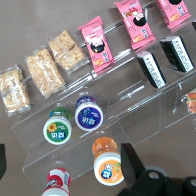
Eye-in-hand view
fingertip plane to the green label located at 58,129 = 0.22 m
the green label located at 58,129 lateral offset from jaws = 0.03 m to the left
